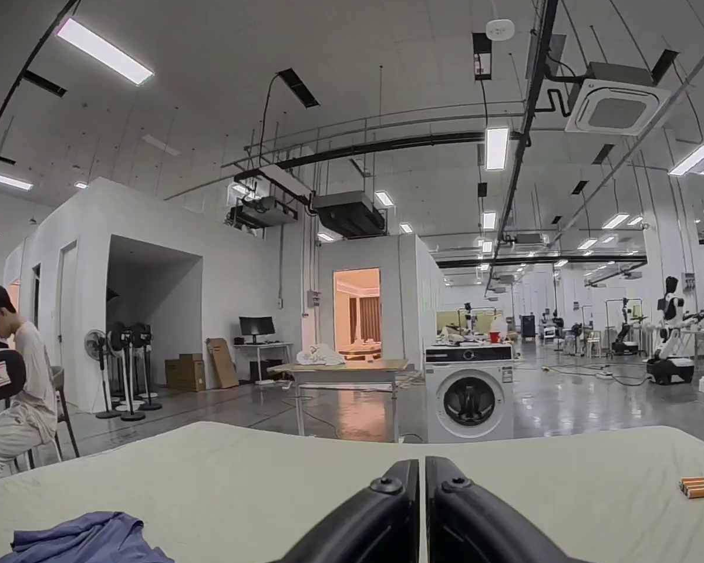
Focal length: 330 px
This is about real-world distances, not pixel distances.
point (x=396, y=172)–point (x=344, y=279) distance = 3.31m
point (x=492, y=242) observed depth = 8.35m
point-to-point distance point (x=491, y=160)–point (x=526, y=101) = 1.26m
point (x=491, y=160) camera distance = 4.57m
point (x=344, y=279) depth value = 8.35m
